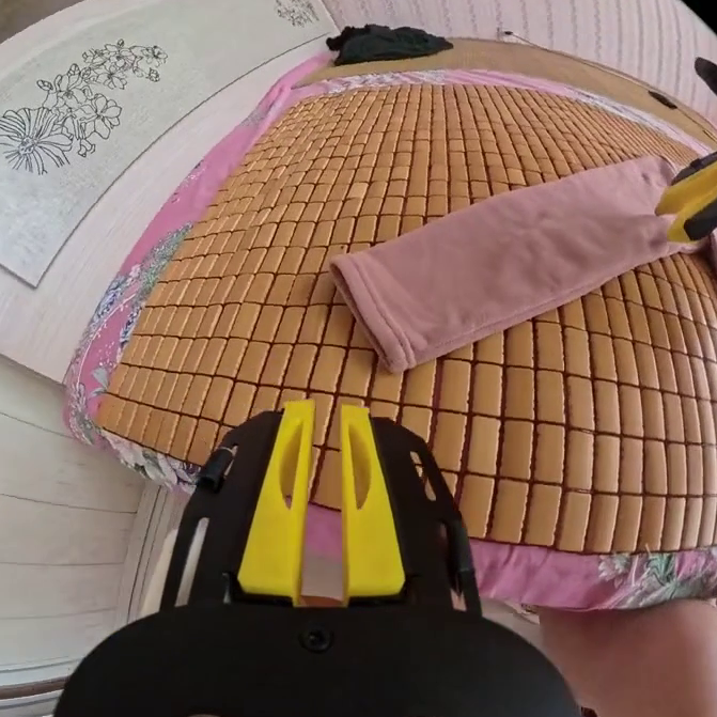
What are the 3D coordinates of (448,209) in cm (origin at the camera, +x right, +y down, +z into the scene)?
(12.5, -20.6, 38.5)

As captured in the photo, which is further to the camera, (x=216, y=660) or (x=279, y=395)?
(x=279, y=395)

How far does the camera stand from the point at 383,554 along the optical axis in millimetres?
62

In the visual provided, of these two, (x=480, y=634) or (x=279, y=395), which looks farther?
(x=279, y=395)

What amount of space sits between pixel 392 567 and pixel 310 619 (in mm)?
24

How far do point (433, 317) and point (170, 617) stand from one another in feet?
0.949

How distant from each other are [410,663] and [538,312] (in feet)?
1.043

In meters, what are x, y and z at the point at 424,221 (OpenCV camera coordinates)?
(0.090, -0.183, 0.381)

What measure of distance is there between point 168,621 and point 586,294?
406 mm

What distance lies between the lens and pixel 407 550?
0.063m

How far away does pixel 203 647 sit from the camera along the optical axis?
0.107 feet

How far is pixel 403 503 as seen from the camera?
0.076m

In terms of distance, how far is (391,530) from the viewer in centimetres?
6.8

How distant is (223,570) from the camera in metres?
0.053

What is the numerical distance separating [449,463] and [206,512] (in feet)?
0.701

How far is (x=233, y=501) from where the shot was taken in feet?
0.230

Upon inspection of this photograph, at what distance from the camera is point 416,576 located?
0.057 m

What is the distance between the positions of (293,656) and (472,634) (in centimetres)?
3.4

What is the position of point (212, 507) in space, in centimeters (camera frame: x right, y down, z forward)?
(-3.9, 3.9, 6.7)

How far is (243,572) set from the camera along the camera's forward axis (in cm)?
5.4
